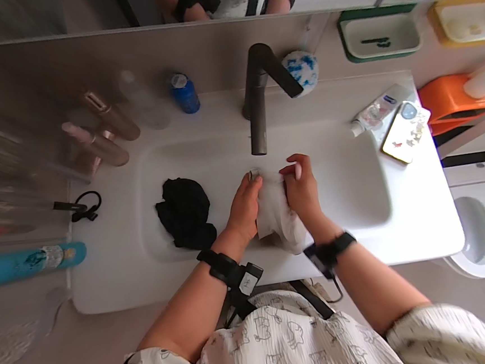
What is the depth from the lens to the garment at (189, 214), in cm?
56.4
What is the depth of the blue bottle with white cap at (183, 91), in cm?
48.4
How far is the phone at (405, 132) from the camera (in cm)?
52.6
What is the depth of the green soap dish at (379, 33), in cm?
38.4
